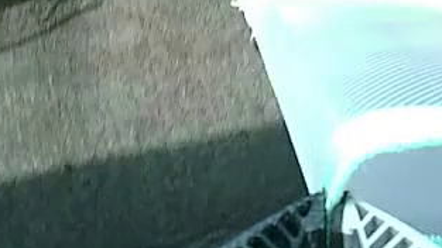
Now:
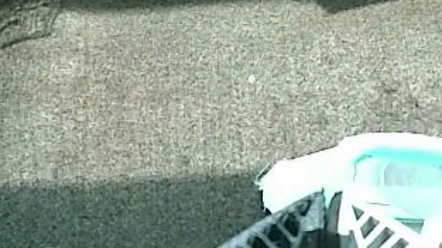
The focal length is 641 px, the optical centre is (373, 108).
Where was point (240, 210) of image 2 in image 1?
hidden
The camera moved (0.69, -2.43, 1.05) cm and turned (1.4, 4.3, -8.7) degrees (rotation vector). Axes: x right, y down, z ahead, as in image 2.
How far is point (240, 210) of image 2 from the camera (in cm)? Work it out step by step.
Match in image 1: hidden, so can't triangulate
Depth by eye ~ 28.2 cm
